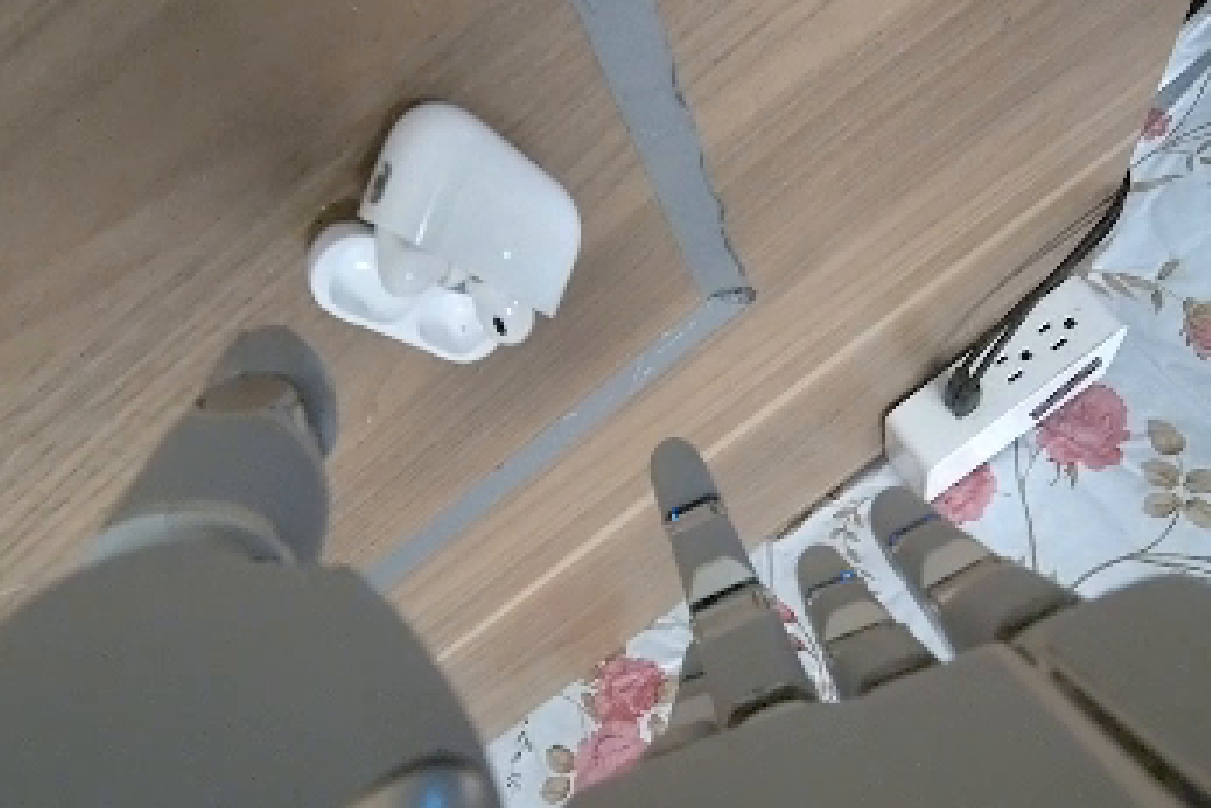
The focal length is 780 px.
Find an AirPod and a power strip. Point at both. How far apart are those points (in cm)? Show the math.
AirPod: pixel (442, 271), depth ≈ 18.0 cm
Power strip: pixel (1055, 355), depth ≈ 45.6 cm
Offset in the image plane ≈ 28.1 cm
Depth offset = 45.6 - 18.0 = 27.6 cm
Straight-line distance = sqrt(offset in the image plane^2 + depth offset^2) = sqrt(28.1^2 + 27.6^2) = 39.4 cm
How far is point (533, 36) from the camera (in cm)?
17.7
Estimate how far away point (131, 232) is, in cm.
16.3
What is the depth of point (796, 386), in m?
0.388
